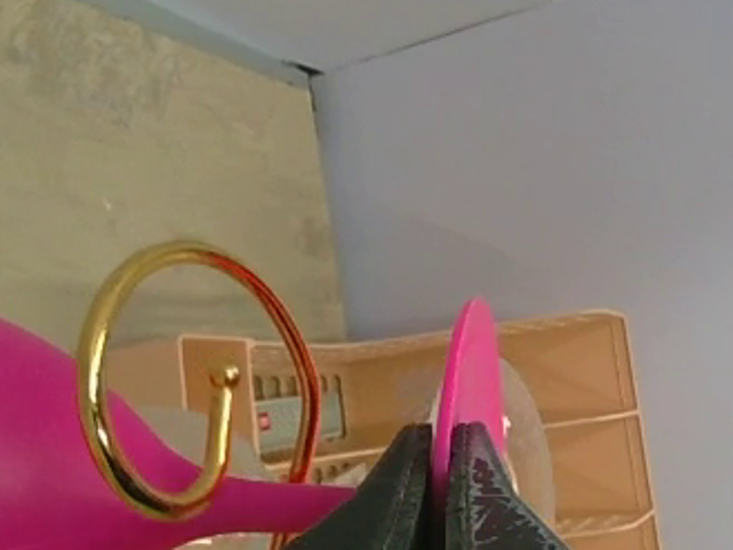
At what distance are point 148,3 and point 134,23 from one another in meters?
0.033

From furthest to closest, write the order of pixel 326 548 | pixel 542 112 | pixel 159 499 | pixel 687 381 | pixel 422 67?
pixel 422 67 > pixel 542 112 > pixel 687 381 > pixel 159 499 > pixel 326 548

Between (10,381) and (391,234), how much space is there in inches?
28.96

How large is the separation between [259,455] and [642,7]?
1.707ft

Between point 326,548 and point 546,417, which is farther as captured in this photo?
point 546,417

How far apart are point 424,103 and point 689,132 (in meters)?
0.265

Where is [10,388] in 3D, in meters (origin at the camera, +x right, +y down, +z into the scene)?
(-0.061, 0.020, 0.161)

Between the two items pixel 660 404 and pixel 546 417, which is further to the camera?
pixel 660 404

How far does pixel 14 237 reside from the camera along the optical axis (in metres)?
0.543

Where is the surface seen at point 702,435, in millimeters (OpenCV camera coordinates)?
(302, 144, 743)

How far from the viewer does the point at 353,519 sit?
9.9 cm

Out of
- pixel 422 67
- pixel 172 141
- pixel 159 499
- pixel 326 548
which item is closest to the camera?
pixel 326 548

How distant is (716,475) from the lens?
73.8 cm

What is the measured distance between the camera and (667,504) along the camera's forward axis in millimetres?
759

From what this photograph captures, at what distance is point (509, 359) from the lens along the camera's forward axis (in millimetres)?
731

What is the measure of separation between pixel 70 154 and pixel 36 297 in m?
0.102

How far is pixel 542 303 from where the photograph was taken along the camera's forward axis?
81.5cm

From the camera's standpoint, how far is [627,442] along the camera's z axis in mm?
680

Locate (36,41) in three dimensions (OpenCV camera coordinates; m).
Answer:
(-0.208, -0.149, 0.590)

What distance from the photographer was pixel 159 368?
520 millimetres

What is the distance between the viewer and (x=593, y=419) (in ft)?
2.219

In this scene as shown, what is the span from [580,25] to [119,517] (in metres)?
0.734

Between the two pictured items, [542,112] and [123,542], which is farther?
[542,112]
